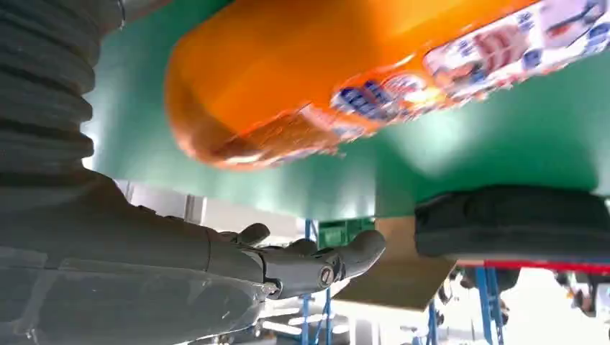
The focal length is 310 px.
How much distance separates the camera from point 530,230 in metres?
0.422

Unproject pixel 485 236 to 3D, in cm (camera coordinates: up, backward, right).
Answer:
(-9.2, -45.8, 26.9)

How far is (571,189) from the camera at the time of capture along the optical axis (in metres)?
0.457

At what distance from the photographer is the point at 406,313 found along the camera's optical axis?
56.0 centimetres

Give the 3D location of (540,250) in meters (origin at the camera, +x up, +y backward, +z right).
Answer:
(-0.108, -0.436, 0.335)

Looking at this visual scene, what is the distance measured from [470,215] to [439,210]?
0.256 ft

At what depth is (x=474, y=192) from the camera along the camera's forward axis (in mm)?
483

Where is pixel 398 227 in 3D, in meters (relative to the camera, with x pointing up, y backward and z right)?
(-0.134, -0.782, 0.236)

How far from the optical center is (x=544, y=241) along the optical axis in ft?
1.403

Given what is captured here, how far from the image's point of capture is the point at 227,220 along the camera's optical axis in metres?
1.357

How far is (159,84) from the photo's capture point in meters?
0.231

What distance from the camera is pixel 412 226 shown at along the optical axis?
75.1 cm

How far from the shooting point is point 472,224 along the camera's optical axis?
47.3cm
